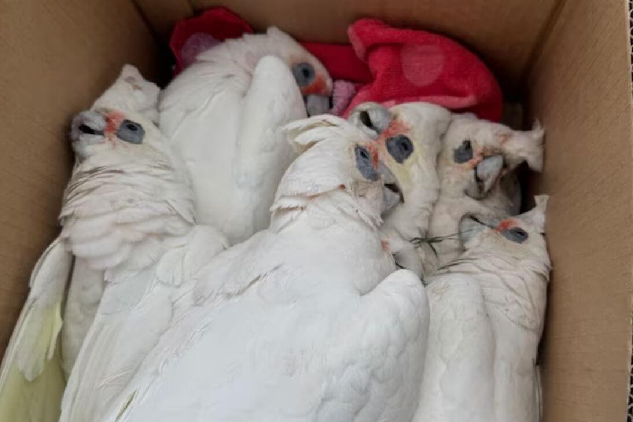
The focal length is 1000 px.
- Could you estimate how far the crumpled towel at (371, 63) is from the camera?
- 766 millimeters
